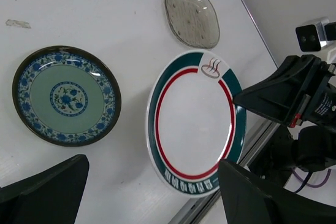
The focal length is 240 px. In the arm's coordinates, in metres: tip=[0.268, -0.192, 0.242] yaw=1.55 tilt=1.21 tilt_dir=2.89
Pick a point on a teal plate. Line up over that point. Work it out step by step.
Teal plate: at (66, 96)
Spot straight below the gripper: (71, 182)
Error right in the image ≈ -0.022 m
Error up in the image ≈ 0.124 m
Image right, in the arm's axes = (cos(yaw), sin(yaw)) = (cos(1.55), sin(1.55)) = (0.021, 1.000)
Image up, in the arm's axes = (-sin(yaw), cos(yaw)) = (-1.000, 0.021)
Move = error right × image right + error up × image up = -0.022 × (0.021, 1.000) + 0.124 × (-1.000, 0.021) = (-0.124, -0.019) m
New position = tip + move = (0.268, -0.192) + (-0.124, -0.019) = (0.144, -0.211) m
Distance to move = √((-0.124)² + (-0.019)²) = 0.125 m
Already lined up (within 0.02 m)? 0.125 ≥ 0.02, so no
